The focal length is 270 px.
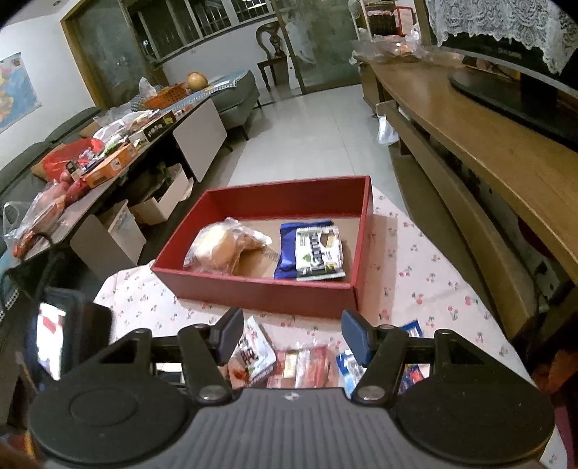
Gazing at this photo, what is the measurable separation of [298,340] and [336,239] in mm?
135

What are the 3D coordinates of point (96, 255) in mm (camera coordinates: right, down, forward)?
(-469, 11, 526)

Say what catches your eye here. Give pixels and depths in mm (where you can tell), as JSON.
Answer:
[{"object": "phone", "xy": [51, 339]}, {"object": "wooden bench", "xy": [470, 144], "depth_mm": 262}, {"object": "red box", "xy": [253, 289], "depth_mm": 290}, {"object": "cluttered low table", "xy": [108, 152]}]

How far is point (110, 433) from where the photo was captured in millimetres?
35

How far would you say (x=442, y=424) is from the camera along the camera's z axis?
4.1cm

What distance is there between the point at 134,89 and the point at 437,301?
124.77 inches

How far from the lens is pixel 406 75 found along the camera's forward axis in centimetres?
57.1

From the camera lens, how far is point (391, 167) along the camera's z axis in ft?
3.152

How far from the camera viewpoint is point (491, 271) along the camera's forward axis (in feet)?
0.827

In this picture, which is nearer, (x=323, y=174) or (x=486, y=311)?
(x=486, y=311)

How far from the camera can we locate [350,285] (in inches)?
9.42

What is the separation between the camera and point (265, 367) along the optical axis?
252 mm

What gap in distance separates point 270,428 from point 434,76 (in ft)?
2.632

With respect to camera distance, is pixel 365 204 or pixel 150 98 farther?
pixel 150 98

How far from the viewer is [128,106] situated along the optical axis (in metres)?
1.547

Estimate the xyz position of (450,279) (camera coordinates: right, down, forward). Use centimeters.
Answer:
(19.1, 3.3, 28.3)

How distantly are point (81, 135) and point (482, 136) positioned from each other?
2.374 meters

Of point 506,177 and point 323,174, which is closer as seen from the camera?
point 506,177
